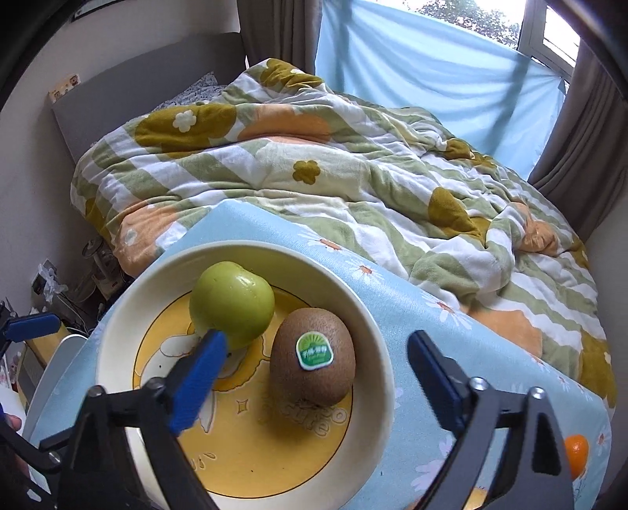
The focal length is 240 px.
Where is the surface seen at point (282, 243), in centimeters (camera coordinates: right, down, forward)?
(-2.9, -2.3, 22.0)

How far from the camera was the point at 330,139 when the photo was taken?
643 millimetres

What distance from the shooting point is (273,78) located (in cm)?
67.0

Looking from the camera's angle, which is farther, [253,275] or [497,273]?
[497,273]

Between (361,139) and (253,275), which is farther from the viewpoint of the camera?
(361,139)

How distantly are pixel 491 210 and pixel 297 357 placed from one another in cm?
69.6

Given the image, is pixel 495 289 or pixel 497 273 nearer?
pixel 497 273

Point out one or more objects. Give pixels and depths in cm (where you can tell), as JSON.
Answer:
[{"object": "light blue daisy-print tablecloth", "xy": [427, 309], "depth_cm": 18.8}, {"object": "small orange", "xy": [577, 450]}, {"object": "cream plate", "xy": [376, 337], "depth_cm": 13.6}, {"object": "brown kiwi", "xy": [313, 367], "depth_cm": 11.8}, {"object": "striped floral quilt", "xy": [314, 165], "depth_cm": 53.3}, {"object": "green apple", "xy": [232, 300], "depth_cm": 12.7}]

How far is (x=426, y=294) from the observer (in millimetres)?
219

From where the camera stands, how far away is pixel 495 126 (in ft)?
2.626

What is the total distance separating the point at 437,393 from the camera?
0.238 feet

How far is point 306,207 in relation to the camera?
20.15 inches

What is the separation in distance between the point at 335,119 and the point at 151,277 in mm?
654

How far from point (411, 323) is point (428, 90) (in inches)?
50.14

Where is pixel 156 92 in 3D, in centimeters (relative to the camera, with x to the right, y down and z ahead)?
(-71.0, -78.8, 68.1)

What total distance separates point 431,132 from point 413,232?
1.790ft

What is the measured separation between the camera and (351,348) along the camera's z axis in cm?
13.4

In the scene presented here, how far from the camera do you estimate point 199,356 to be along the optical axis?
0.082m
